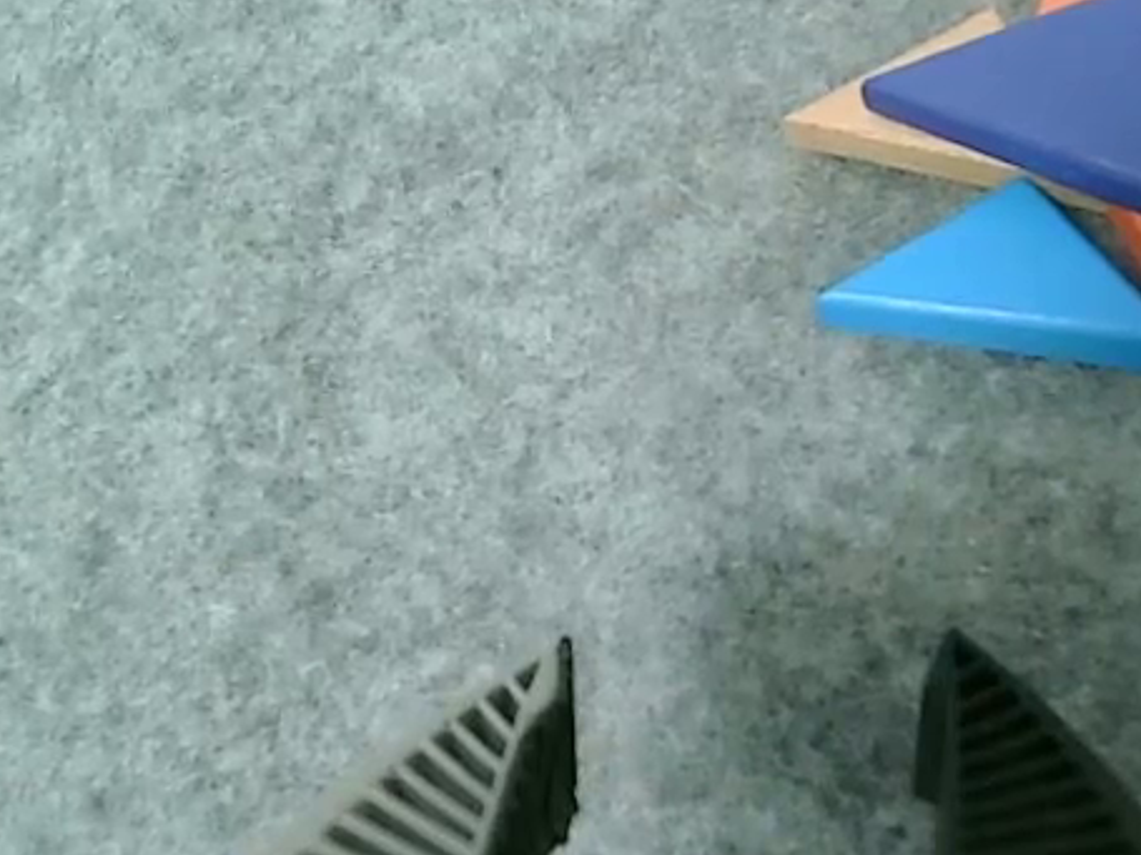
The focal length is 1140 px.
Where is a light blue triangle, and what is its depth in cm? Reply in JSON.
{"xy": [1004, 277], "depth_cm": 14.0}
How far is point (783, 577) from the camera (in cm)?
14.8
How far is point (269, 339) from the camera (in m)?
0.184
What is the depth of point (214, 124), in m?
0.199
